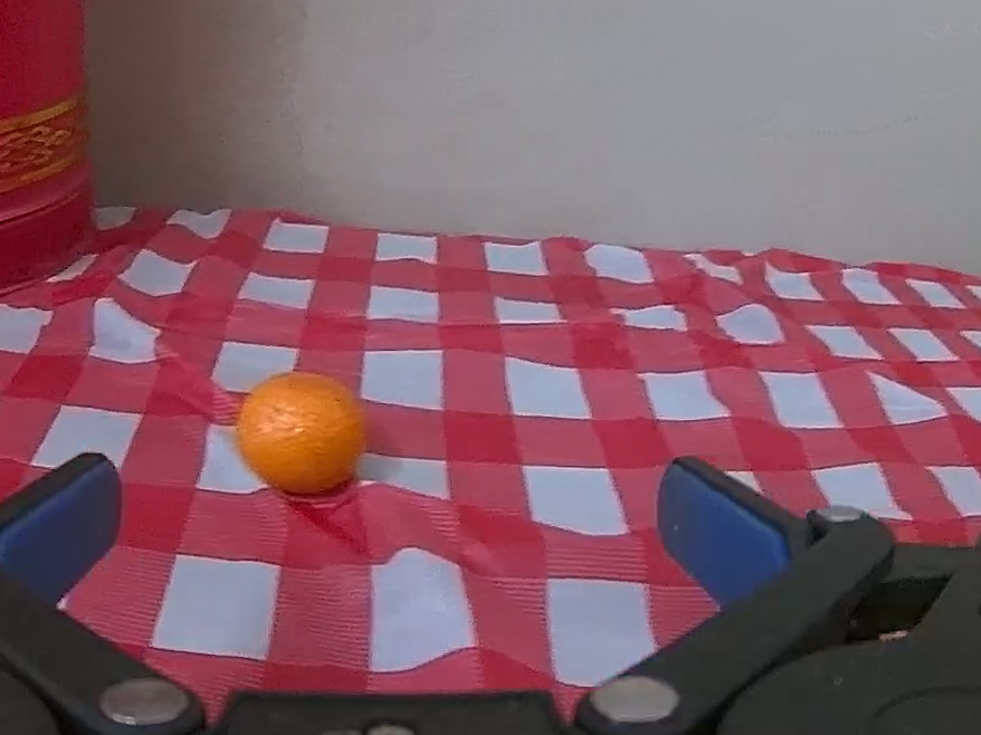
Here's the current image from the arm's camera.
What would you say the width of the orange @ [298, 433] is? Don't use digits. thirty-eight millimetres
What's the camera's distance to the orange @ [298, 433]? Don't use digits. two hundred thirty-two millimetres
